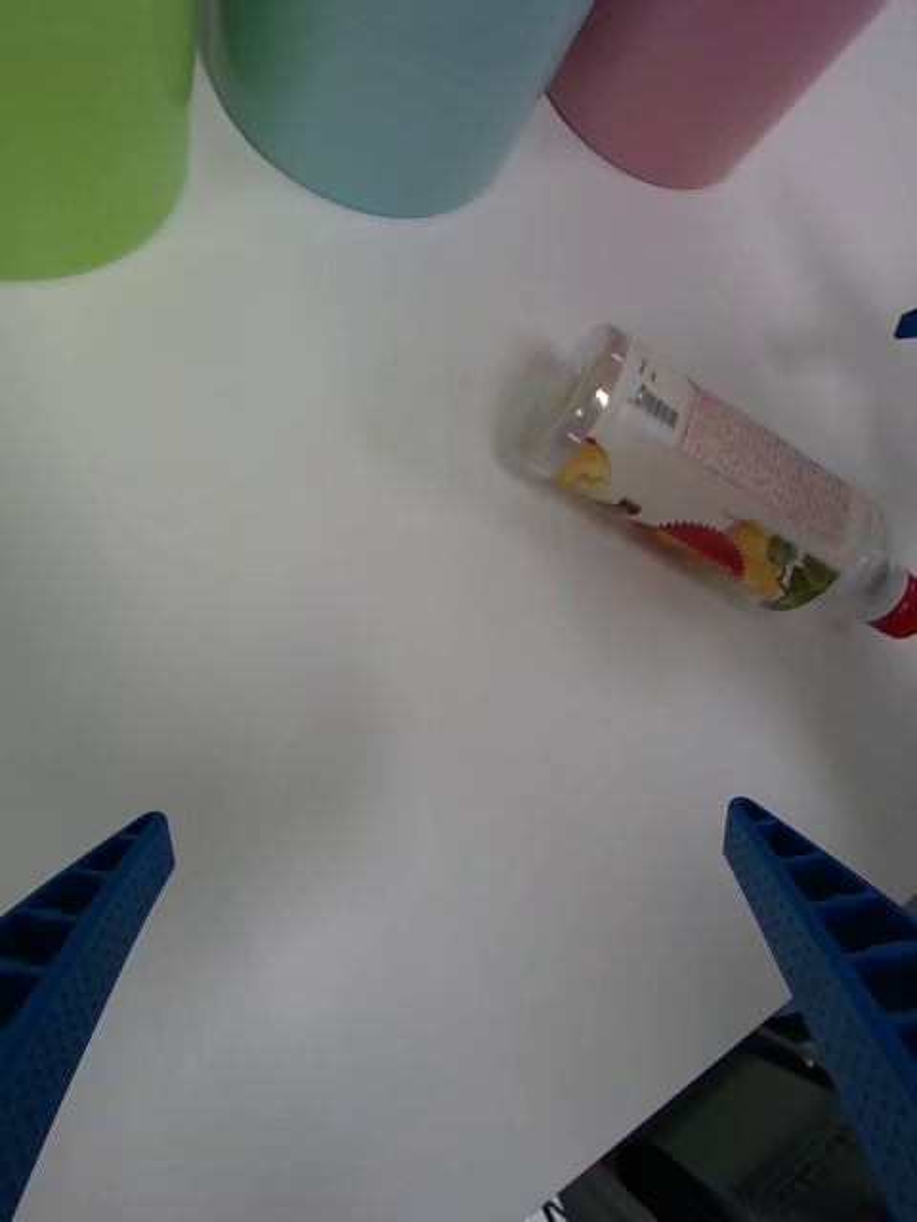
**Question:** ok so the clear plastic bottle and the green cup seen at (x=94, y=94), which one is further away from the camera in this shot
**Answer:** clear plastic bottle

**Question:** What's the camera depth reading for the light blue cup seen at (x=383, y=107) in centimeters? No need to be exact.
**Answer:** 29

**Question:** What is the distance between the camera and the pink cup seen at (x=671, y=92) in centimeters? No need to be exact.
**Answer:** 37

